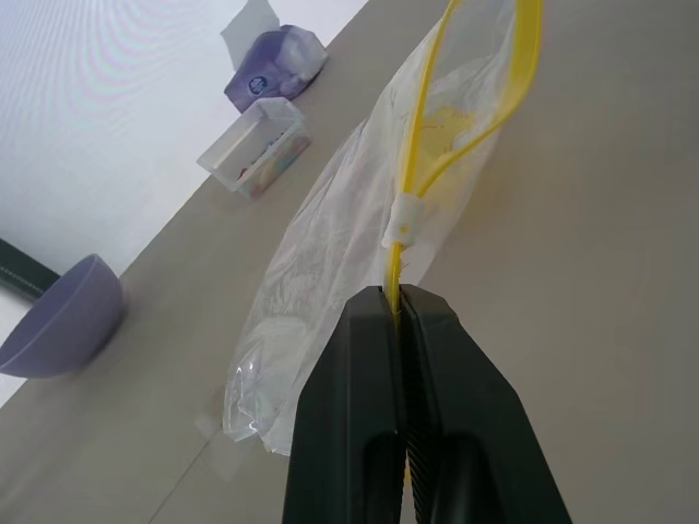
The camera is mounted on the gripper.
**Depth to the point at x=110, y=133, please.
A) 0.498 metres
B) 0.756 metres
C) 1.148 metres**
B)

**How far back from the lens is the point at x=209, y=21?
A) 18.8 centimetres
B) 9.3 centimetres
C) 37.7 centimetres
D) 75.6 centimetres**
D)

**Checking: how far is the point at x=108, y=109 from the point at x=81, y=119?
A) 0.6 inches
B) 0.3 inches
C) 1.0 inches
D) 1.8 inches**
D)

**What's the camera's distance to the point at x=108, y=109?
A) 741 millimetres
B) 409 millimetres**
A)

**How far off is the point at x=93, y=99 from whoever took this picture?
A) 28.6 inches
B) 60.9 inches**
A)

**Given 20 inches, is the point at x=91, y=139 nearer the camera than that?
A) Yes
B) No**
B)

